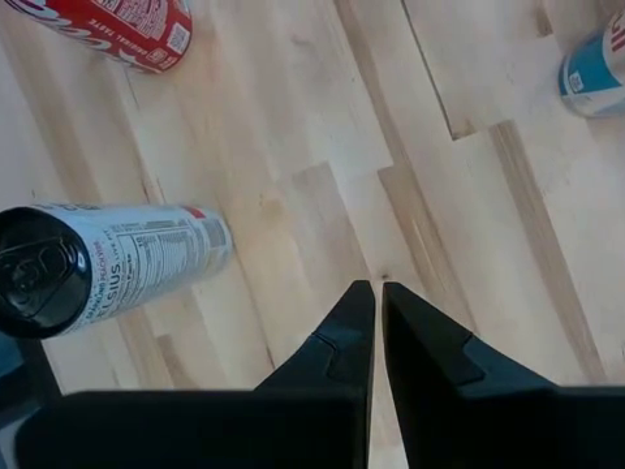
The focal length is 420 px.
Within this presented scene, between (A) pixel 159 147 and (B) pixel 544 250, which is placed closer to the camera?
(B) pixel 544 250

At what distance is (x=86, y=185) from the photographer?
0.34 meters

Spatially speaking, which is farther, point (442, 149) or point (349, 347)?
point (442, 149)

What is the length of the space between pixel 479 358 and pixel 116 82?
1.140 feet

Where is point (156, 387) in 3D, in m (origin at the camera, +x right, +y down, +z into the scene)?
(-0.123, 0.122, 0.345)

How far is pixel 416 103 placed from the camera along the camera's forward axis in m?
0.29

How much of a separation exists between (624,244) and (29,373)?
0.46 metres

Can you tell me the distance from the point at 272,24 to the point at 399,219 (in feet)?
0.55

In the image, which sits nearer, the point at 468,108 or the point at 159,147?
the point at 468,108

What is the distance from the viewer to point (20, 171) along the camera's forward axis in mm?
353

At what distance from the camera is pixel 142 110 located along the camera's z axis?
0.33m

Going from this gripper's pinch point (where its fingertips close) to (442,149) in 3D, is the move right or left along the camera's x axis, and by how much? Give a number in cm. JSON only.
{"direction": "right", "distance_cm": 7.2}

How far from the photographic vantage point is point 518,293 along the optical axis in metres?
0.29

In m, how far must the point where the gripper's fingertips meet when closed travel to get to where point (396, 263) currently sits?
0.20

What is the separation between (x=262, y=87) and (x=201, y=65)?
5.0 cm

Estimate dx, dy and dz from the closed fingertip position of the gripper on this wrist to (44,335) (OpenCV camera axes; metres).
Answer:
(-0.127, 0.023, 0.071)

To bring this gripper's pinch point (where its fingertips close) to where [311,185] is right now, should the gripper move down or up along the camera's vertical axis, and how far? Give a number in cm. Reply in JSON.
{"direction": "up", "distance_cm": 5.3}

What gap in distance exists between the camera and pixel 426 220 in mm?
296

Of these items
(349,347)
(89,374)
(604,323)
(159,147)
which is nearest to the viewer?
(349,347)

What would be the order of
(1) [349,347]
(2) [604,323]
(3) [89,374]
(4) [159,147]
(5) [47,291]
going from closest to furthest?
(1) [349,347]
(5) [47,291]
(2) [604,323]
(4) [159,147]
(3) [89,374]

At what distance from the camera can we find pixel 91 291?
176 millimetres

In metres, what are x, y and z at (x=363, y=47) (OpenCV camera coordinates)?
(0.037, -0.132, 0.295)

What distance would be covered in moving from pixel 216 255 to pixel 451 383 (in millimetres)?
254

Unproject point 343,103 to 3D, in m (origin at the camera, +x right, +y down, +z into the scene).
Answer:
(0.022, -0.094, 0.301)

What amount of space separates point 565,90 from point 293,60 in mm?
187

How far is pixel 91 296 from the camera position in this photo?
17.6 centimetres

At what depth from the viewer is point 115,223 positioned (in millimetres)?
199
